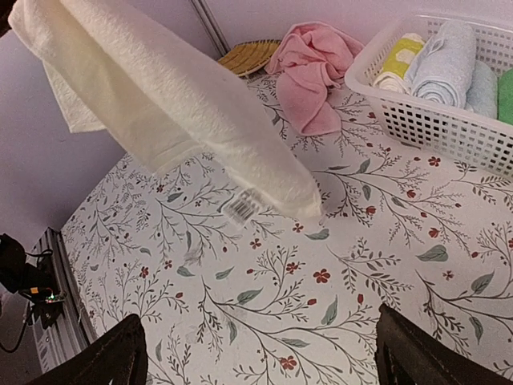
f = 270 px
Q: To aim straight at the basket at (476, 139), how far up or down in the gripper's frame should the gripper travel, in inches?
A: 1.7 inches up
Q: Horizontal alignment with the basket at (476, 139) requires moving which way, left or right?
A: Right
Q: How far apart sideways are the gripper tips and the floral tile, and in what direction, in inches?
A: 0.4 inches to the right
Q: How far in front of the tool tip does the basket at (476, 139) sit along the gripper's pointing direction, ignoring sideways offset, in inches?
A: 6.0 inches
Q: Would moving the gripper 10 inches in its pointing direction leave it still before the floral tile? (Y/N)
A: N
